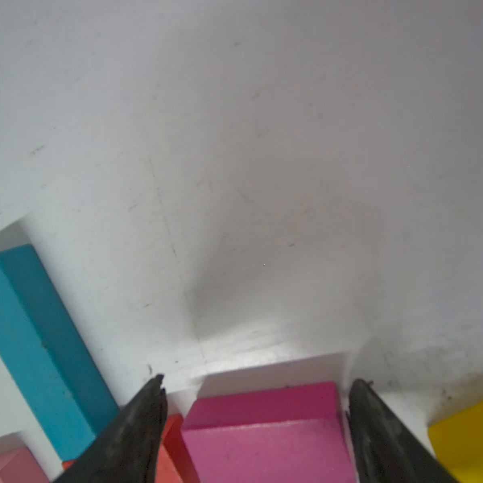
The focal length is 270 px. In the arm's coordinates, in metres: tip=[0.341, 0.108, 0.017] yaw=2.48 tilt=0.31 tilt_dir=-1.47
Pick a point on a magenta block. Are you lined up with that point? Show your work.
Magenta block: at (263, 431)
Spot straight below the gripper: (254, 372)
Offset right in the image ≈ 0.006 m
Offset up in the image ≈ -0.011 m
Image right, in the arm's axes = (cos(yaw), sin(yaw)) = (cos(2.48), sin(2.48)) = (-0.789, 0.614)
Image up, in the arm's axes = (-sin(yaw), cos(yaw)) = (-0.614, -0.789)
Move = offset right × image right + offset up × image up = 0.006 × (-0.789, 0.614) + (-0.011) × (-0.614, -0.789) = (0.002, 0.012) m
Goal = tip + move = (0.341, 0.108) + (0.002, 0.012) = (0.343, 0.120) m
Distance to move = √(0.002² + 0.012²) = 0.012 m
Lined up (within 0.02 m)? 0.012 < 0.02, so yes
